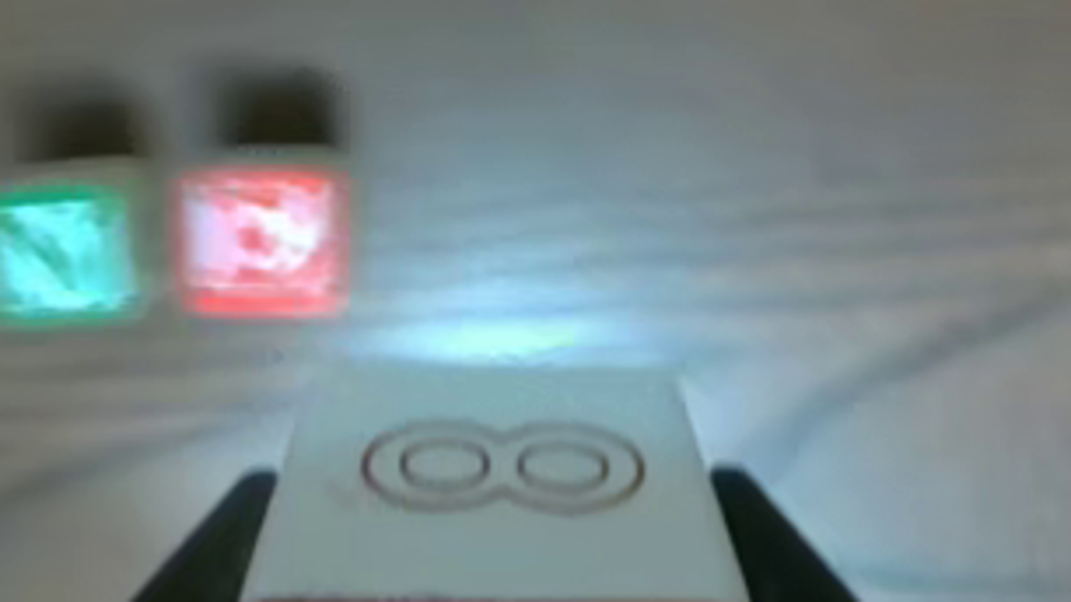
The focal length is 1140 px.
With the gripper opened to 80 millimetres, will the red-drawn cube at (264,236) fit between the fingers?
Yes

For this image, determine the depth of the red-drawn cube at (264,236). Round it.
Roughly 9 inches

